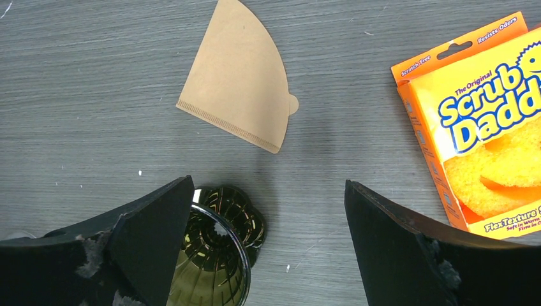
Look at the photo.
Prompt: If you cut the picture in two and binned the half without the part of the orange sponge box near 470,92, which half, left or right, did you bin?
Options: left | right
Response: left

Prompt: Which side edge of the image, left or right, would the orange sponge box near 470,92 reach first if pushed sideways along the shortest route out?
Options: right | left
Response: right

